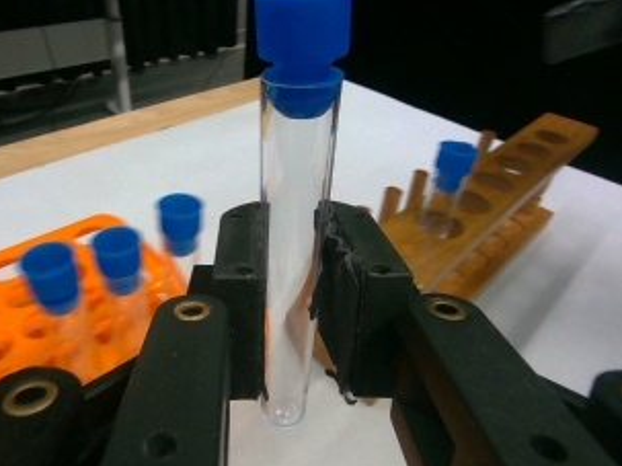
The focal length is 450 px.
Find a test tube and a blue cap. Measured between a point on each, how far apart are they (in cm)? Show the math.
Test tube: at (302, 7), depth ~ 5.6 cm
Blue cap: at (50, 269), depth ~ 13.1 cm
Offset in the image plane ~ 7.7 cm
Depth offset = 13.1 - 5.6 = 7.5 cm
Total distance = sqrt(offset in the image plane**2 + depth offset**2) = sqrt(7.7**2 + 7.5**2) = 10.7 cm
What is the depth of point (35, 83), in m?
2.051
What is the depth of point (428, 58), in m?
1.023
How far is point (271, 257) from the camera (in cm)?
8.0
